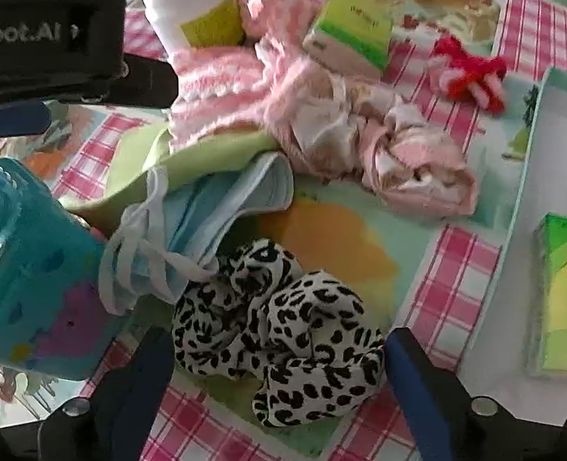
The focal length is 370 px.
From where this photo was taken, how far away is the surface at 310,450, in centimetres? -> approximately 13 centimetres
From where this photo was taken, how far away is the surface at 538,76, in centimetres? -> approximately 18 centimetres
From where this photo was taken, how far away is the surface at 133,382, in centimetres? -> approximately 8 centimetres
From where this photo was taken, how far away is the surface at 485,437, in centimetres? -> approximately 6 centimetres
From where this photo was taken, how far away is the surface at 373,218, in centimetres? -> approximately 17 centimetres
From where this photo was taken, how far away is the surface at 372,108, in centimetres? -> approximately 16 centimetres
